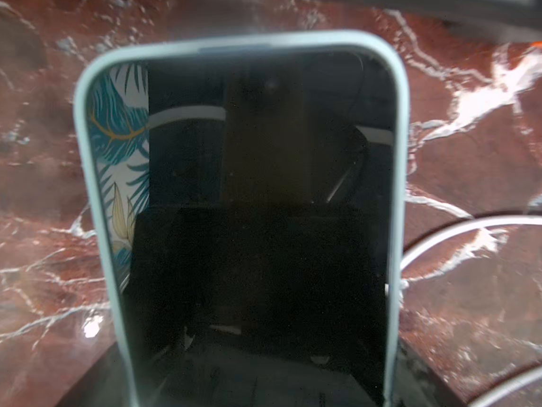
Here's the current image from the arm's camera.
**Question:** Figure out whether the point at x=520, y=387 or the point at x=65, y=125 is nearer the camera.
**Answer:** point at x=65, y=125

**Question:** camera to the point at x=22, y=61 distance pls
Measure in inches.
**Answer:** 4.6

**Question:** Compute the depth of the point at x=484, y=10 in camera coordinates. Measure in inches.
**Answer:** 4.0

**Question:** Length of the straight line joining the point at x=484, y=10 and the point at x=487, y=171? Measure in inches.
**Answer:** 3.3

**Question:** For this image, determine the depth of the point at x=536, y=58. Measure in inches.
**Answer:** 6.1

**Question:** I want to know how far the point at x=430, y=142 is from the camera. Measure in inches.
**Answer:** 6.1

